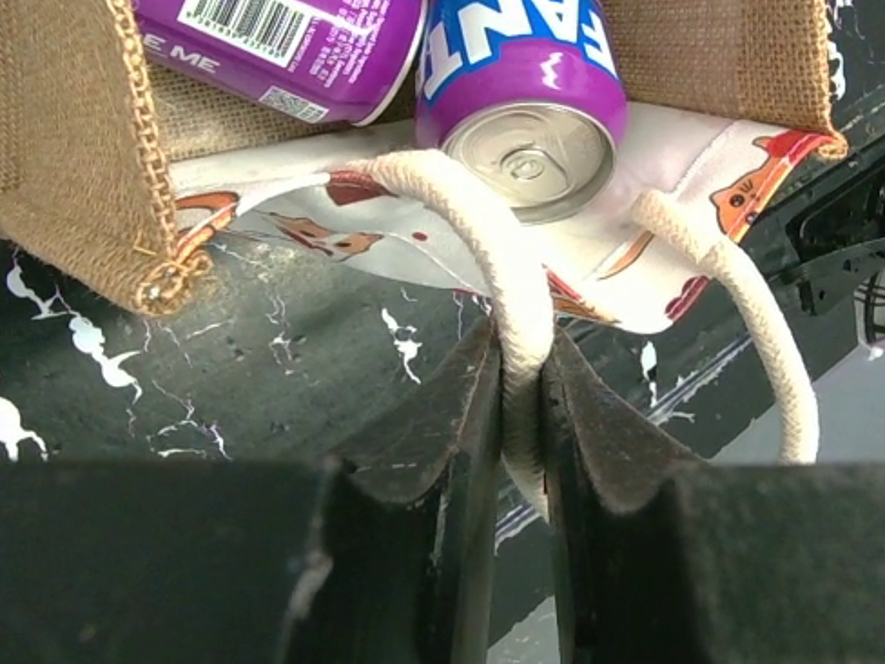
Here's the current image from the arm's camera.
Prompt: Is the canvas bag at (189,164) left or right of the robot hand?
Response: left

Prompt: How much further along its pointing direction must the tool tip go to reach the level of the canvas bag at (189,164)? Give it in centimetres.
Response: 9.0

